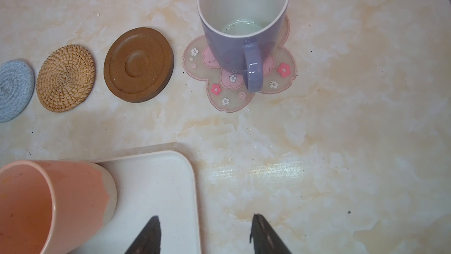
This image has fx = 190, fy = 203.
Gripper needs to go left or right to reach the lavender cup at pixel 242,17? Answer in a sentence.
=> Relative to my fingers, the lavender cup at pixel 242,17 is on my right.
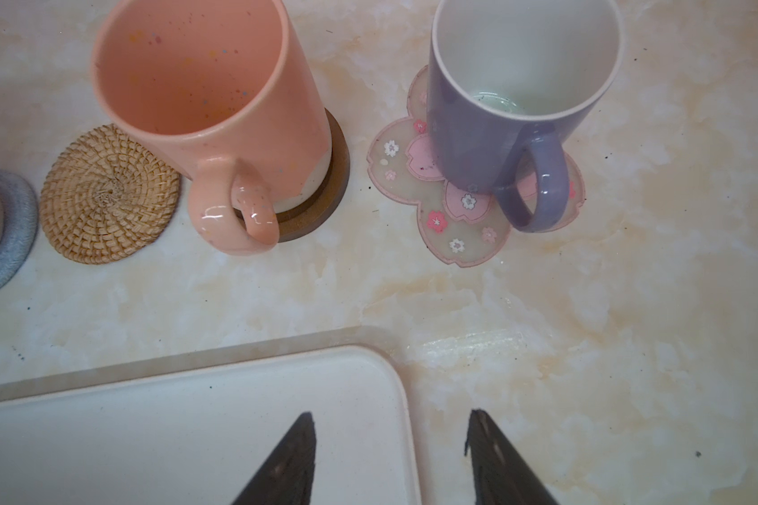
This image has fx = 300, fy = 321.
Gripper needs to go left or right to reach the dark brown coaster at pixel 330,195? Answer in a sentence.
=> Relative to my fingers, the dark brown coaster at pixel 330,195 is on my left.
